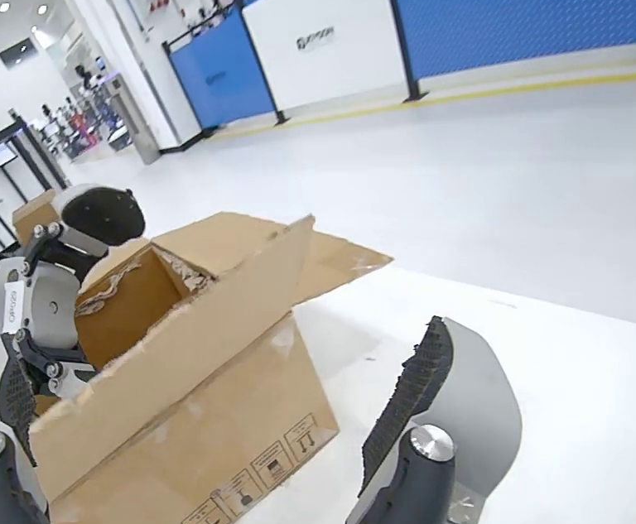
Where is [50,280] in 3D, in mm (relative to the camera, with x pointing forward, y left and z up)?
(239, 181, -10)

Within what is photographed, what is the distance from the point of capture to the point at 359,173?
8.147 ft

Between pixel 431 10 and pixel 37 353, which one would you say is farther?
pixel 431 10

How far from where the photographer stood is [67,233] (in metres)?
0.234

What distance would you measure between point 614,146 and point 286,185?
164.3 centimetres

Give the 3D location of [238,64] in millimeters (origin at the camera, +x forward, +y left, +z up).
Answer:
(3958, 793, 1902)

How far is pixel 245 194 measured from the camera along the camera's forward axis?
285.9 centimetres

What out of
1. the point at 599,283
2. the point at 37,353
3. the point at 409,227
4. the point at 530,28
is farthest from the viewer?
the point at 530,28

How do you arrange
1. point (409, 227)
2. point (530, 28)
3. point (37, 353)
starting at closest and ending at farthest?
point (37, 353) < point (409, 227) < point (530, 28)

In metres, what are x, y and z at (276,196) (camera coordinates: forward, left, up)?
(2.628, 0.294, 0.417)

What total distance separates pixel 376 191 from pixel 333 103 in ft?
6.041

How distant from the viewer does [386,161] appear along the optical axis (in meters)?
2.495

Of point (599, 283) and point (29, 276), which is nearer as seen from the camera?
point (29, 276)

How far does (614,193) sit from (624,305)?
1.881ft

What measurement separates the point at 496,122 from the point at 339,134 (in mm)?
1115

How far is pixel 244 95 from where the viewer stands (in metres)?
4.148

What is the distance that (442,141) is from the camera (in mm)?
2472

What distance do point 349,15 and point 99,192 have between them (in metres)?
3.453

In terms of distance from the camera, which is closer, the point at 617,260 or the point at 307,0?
the point at 617,260

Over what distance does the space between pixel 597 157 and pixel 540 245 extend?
60.0cm

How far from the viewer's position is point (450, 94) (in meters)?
3.032

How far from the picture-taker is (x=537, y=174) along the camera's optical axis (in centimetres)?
188.4

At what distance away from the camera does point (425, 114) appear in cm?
289.5
